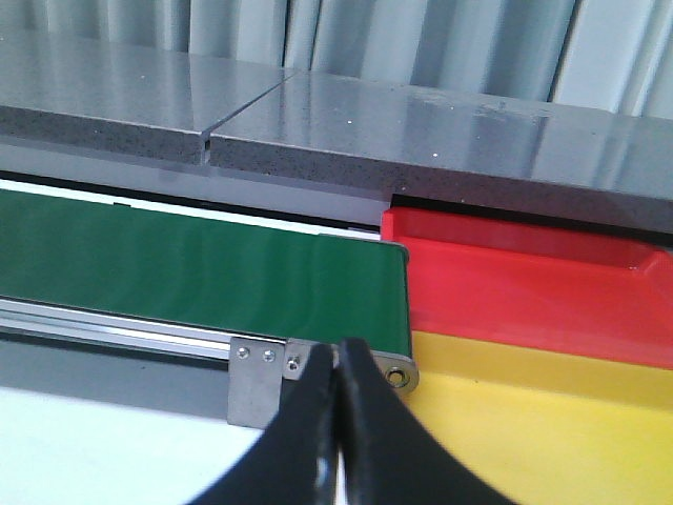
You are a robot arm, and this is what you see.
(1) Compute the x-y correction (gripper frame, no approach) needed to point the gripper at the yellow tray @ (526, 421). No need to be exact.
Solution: right by 13 cm and down by 18 cm
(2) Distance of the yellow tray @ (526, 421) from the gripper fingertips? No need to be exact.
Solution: about 30 cm
